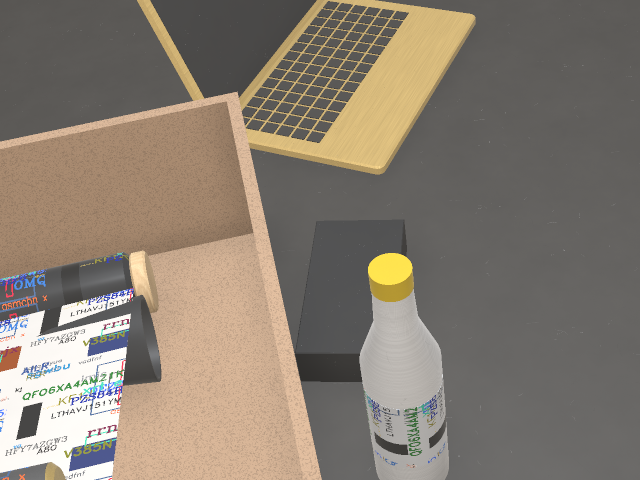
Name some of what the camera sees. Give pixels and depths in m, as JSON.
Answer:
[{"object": "bottle", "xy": [402, 379], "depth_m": 0.771}]

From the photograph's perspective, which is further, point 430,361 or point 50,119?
point 50,119

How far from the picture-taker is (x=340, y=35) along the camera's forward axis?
1.331 m

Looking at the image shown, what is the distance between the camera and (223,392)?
96.6 cm

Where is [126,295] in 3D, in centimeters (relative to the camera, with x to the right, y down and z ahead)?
(-17.2, 4.9, 96.6)

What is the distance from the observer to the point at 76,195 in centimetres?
103.7

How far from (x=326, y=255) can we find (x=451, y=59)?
0.372 metres

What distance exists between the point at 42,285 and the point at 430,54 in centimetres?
54.3

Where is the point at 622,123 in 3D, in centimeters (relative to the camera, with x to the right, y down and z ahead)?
(32.4, -12.5, 116.6)

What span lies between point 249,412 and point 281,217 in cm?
25.1

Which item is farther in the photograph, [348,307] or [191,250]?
[191,250]

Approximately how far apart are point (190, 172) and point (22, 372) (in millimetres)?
253

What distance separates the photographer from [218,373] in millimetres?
983

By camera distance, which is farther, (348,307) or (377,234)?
(377,234)

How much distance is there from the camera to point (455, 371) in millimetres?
955

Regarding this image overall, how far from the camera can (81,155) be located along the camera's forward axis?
3.304ft

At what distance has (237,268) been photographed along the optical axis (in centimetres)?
107.6

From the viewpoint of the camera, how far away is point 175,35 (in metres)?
1.165
